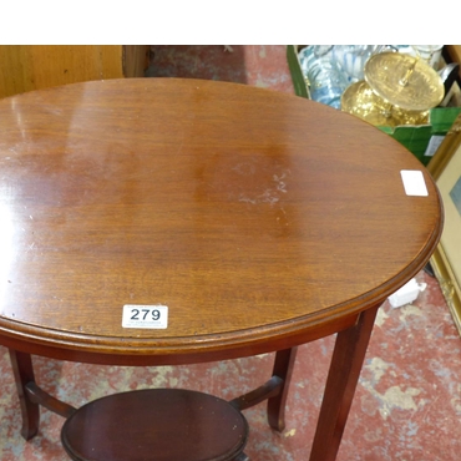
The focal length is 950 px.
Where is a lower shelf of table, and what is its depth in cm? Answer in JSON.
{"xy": [156, 441], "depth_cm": 141.3}
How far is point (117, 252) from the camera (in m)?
1.18
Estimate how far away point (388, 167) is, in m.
1.28
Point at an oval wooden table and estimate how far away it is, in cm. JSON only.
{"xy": [153, 258], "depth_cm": 117.5}
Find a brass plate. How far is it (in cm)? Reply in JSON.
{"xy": [378, 107], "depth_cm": 188.6}
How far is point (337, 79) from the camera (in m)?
2.10
